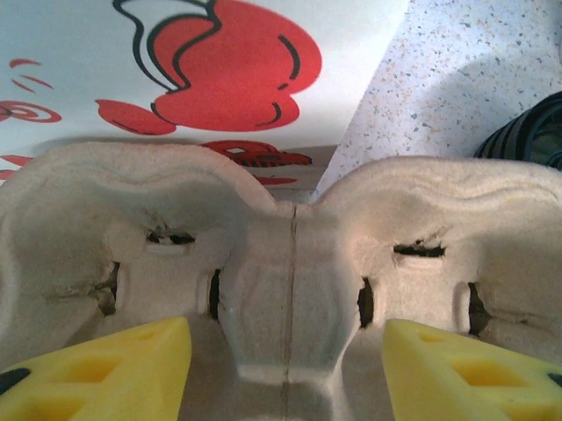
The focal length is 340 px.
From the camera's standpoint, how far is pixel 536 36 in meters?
0.233

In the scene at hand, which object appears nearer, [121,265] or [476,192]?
[476,192]

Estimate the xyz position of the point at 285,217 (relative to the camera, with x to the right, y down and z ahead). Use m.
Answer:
(0.002, 0.003, 0.110)

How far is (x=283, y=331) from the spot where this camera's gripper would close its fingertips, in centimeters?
1.1

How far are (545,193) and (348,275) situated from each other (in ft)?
0.224

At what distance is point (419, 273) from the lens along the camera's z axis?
14.1 centimetres

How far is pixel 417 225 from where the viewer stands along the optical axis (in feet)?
0.419

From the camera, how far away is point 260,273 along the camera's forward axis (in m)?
0.108

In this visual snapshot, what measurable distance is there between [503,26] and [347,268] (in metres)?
0.231

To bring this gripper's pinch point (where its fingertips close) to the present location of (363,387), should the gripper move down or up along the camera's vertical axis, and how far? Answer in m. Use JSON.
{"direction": "down", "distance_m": 0.031}

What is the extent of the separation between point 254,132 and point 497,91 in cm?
19.8

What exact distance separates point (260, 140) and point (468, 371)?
0.092 meters

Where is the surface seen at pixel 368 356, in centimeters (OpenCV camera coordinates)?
(3.5, 6.0, 13.8)

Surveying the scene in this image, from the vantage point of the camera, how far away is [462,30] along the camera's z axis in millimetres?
233

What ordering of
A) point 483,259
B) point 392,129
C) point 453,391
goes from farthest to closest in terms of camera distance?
point 392,129, point 483,259, point 453,391

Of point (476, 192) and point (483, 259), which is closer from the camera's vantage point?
point (476, 192)

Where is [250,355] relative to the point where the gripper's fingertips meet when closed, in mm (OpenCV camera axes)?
(-11, 10, 11)

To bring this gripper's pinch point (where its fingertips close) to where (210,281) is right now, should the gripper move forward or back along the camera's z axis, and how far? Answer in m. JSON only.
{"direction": "forward", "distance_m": 0.047}

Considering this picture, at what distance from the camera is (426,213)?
0.119 meters

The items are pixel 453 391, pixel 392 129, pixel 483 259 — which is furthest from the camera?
pixel 392 129

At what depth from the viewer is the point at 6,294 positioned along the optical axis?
0.112 meters

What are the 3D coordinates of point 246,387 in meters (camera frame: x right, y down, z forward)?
(-0.011, 0.055, 0.106)

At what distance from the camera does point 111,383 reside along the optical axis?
2.34 inches

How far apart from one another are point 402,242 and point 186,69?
0.108 meters

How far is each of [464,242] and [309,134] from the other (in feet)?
0.266

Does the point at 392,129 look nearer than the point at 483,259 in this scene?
No

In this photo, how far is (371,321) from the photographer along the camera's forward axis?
0.142 m
